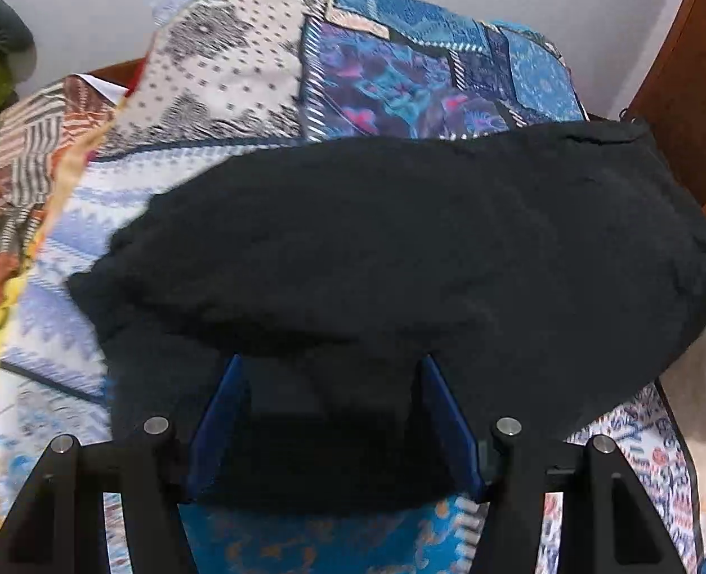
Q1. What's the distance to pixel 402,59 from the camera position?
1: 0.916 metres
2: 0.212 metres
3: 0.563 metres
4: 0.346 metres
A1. 4

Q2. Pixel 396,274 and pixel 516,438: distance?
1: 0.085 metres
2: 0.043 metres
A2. 1

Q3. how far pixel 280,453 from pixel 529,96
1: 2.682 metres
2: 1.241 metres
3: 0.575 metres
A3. 3

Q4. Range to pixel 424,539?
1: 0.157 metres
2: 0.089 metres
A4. 1

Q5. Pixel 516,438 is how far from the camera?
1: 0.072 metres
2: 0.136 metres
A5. 1

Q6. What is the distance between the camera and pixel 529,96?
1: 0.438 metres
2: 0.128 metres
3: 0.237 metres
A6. 1

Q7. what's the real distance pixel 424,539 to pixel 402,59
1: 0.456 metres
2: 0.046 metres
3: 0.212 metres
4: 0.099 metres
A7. 1

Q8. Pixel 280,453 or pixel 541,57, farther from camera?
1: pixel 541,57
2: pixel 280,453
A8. 1

